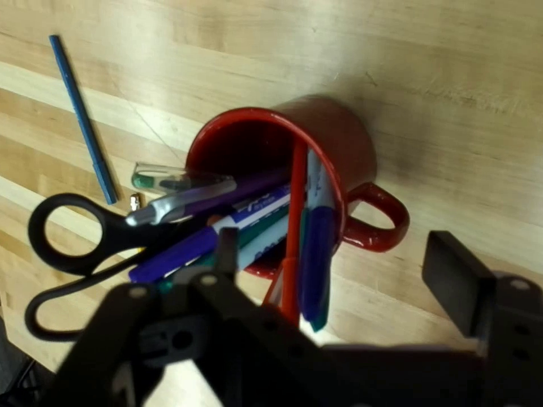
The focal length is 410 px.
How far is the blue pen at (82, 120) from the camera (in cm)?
34.1
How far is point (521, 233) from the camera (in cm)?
22.8
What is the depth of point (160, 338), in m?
0.11
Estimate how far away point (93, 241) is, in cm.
42.4
